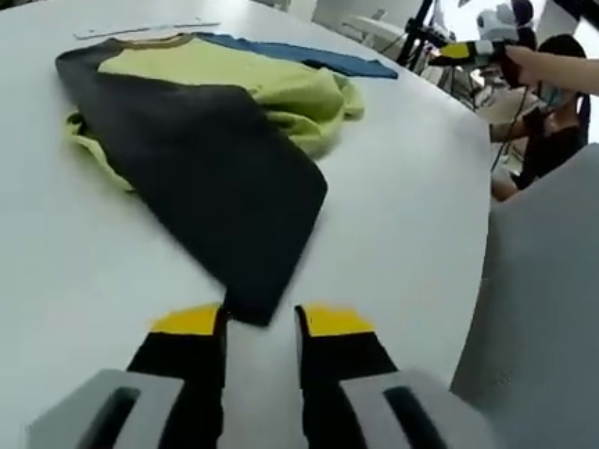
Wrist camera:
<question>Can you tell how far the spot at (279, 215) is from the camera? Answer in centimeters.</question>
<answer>16.3 cm.</answer>
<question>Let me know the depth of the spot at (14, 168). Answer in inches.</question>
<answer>4.8 in.</answer>
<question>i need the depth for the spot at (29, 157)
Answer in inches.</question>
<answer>5.2 in.</answer>
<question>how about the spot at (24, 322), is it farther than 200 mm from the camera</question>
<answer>No.</answer>
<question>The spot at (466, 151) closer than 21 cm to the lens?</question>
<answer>No.</answer>
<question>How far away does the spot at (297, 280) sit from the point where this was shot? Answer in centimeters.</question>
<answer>15.5 cm.</answer>
